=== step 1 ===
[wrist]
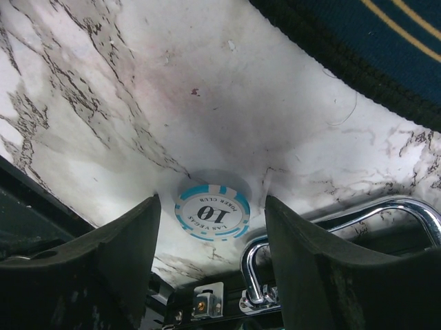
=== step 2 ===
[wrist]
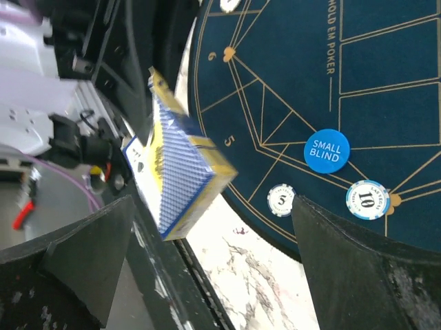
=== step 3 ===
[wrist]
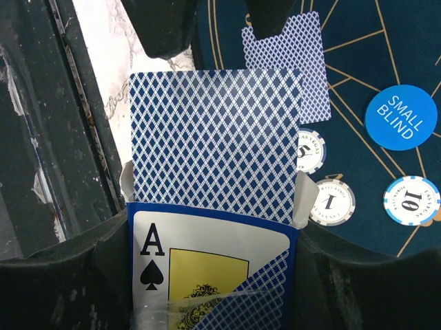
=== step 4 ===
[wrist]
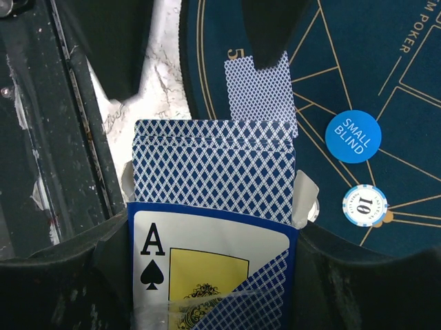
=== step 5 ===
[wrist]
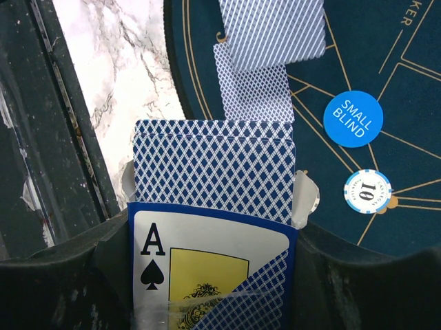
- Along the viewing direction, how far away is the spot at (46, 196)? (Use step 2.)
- The depth is 79.8 cm.
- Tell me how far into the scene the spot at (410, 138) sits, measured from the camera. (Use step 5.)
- About 23.5 cm.
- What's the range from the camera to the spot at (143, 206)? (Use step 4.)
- It's 10.2 cm away.
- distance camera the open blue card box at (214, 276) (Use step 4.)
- The camera is 10.2 cm from the open blue card box at (214, 276).
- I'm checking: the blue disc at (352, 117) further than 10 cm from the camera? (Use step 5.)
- Yes.
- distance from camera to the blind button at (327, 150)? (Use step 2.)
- About 29.9 cm.
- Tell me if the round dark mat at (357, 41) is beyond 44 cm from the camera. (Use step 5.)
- No.
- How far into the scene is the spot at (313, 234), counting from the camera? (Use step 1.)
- Somewhere near 8.9 cm.
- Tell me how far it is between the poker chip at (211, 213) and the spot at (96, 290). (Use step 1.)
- It comes to 8.0 cm.
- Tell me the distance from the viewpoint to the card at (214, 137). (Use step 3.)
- The card at (214, 137) sits about 9.3 cm away.
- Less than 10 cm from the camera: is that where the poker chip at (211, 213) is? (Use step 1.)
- No.
